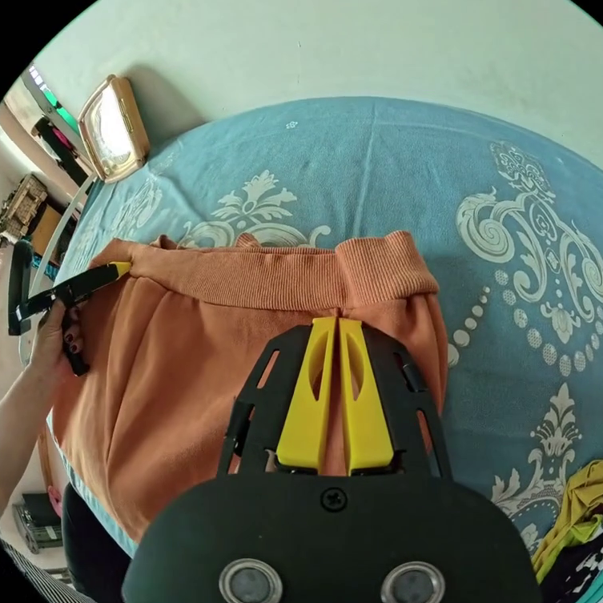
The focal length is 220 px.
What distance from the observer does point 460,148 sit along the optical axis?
24.1 cm

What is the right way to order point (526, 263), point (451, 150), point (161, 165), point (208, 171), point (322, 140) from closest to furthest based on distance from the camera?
point (526, 263), point (451, 150), point (322, 140), point (208, 171), point (161, 165)

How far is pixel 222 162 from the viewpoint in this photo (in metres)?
0.384

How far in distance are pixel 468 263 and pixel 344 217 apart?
5.72 inches

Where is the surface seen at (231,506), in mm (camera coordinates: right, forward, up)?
(-19, 39, -48)

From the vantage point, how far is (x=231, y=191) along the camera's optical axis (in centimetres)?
33.5

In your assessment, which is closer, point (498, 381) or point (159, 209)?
point (498, 381)

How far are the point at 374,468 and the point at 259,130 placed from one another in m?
0.535

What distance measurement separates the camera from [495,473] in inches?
4.19

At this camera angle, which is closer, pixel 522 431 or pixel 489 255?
pixel 522 431

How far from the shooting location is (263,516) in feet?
0.122

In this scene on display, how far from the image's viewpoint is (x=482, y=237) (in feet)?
0.623

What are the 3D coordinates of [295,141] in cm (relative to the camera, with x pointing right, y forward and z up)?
(-1.7, 33.6, 27.4)

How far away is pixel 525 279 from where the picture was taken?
0.159 metres

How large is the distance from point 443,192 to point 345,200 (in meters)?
0.122

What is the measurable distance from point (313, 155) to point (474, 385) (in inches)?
14.18

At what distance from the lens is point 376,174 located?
0.261 meters

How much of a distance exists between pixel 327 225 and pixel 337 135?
194mm

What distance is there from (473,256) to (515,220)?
9.5cm

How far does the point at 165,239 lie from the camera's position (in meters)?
0.319

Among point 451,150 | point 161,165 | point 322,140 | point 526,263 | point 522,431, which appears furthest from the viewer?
point 161,165

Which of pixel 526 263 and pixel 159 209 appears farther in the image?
pixel 159 209

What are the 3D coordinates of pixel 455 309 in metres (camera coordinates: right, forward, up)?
(0.140, 0.175, -0.004)
